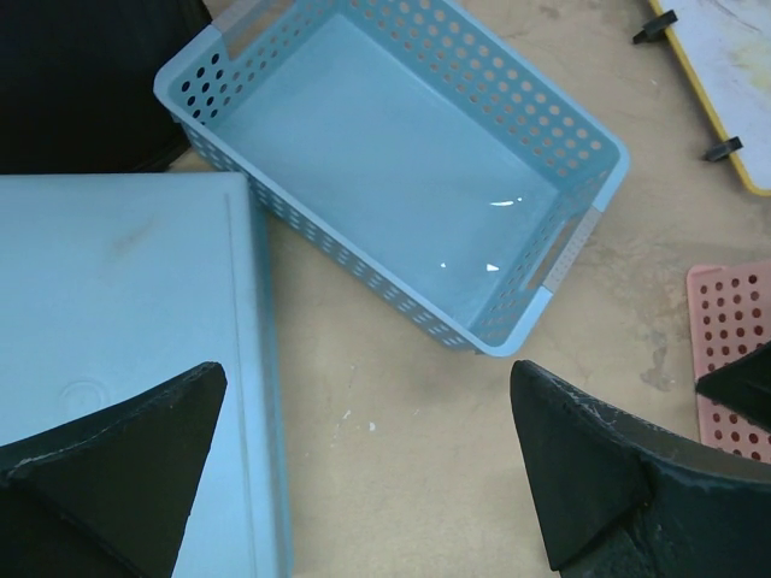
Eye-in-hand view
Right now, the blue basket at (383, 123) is 12.7 in from the gripper tips.
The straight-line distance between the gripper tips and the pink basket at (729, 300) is 17.0 in.
